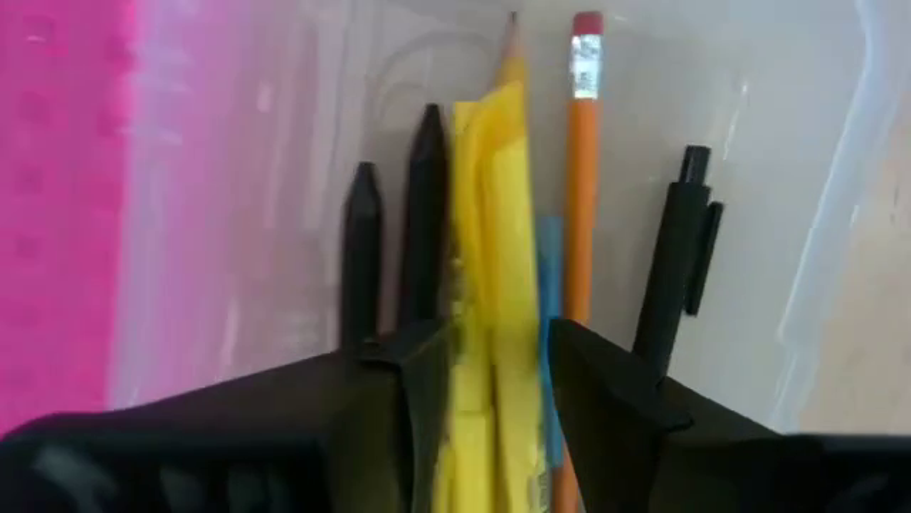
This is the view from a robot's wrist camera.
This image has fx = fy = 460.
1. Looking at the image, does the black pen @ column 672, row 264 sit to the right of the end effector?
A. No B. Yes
B
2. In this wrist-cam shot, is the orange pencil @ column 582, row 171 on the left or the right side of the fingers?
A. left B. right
B
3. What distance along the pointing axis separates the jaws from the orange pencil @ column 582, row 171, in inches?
0.6 inches
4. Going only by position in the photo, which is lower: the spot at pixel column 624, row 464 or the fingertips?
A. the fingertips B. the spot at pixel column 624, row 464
B
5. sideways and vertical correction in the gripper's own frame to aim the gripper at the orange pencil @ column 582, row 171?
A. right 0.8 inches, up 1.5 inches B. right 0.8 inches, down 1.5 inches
A
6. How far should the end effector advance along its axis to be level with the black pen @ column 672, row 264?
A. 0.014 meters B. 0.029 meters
A
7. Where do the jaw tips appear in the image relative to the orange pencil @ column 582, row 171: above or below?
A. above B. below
B
